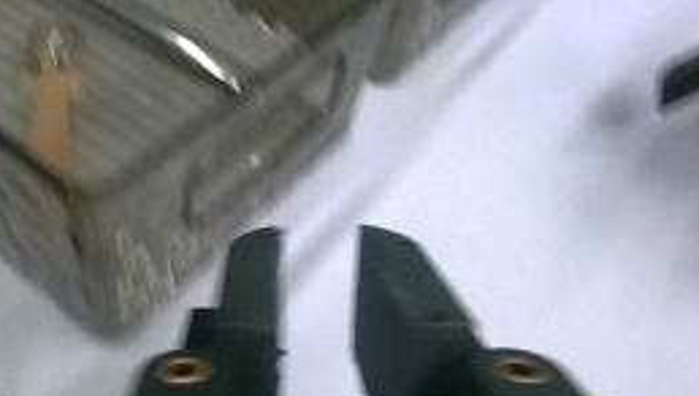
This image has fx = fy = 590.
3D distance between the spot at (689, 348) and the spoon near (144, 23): 28.2 centimetres
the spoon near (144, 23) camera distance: 29.4 centimetres
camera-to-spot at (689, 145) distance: 33.2 centimetres
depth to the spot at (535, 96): 33.2 centimetres
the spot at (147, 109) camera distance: 25.8 centimetres
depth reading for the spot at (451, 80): 32.6 centimetres
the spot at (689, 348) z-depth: 24.3 centimetres
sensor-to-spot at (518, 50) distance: 35.8 centimetres
